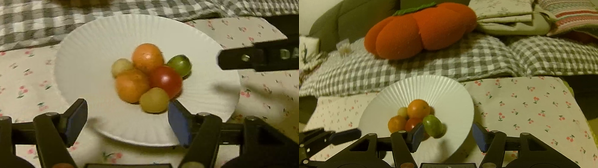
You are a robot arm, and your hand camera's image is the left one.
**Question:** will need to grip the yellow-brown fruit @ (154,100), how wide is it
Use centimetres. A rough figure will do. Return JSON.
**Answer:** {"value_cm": 3}

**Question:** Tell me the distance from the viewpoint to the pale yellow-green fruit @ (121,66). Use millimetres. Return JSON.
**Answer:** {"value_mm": 251}

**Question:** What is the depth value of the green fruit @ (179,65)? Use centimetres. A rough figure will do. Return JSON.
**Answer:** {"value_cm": 25}

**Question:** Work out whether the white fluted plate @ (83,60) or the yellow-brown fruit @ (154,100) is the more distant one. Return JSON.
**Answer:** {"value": "white fluted plate"}

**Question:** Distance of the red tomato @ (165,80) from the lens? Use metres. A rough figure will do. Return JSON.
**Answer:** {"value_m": 0.23}

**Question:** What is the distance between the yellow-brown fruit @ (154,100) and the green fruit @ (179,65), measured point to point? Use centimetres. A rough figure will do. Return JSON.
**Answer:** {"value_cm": 6}

